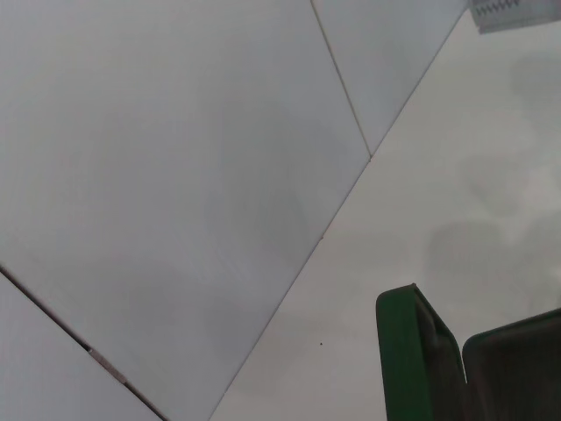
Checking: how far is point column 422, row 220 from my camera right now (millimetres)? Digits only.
558
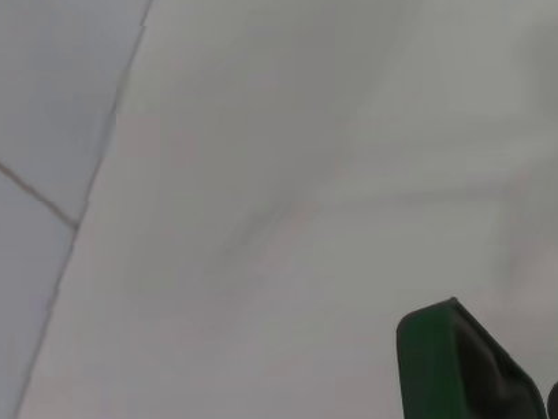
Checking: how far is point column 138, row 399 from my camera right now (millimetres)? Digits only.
399
